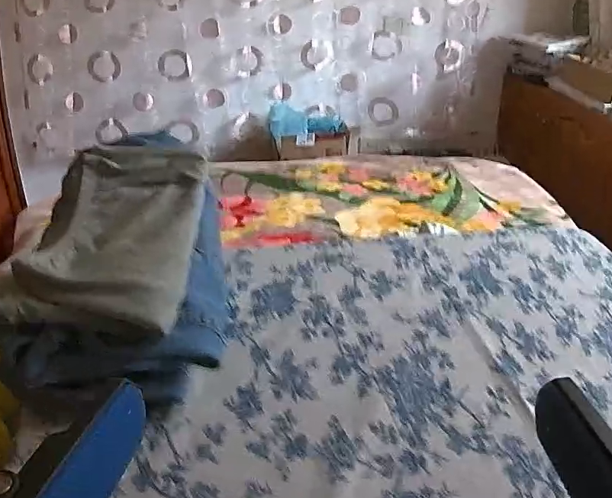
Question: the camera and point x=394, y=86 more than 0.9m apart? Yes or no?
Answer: yes

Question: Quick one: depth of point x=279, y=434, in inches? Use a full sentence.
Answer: Looking through the camera, point x=279, y=434 is about 12.7in away.

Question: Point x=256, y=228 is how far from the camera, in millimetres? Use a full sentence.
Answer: In camera coordinates, point x=256, y=228 has a depth of 1139mm.

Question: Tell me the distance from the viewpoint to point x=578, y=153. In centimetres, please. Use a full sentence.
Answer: The camera is separated from point x=578, y=153 by 170.1cm.

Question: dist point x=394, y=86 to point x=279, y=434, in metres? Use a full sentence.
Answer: Point x=279, y=434 lies at a distance from point x=394, y=86 of about 2.034m.

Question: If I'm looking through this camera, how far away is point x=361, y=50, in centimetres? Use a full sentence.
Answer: The z-distance from the camera to point x=361, y=50 is 201.1cm.

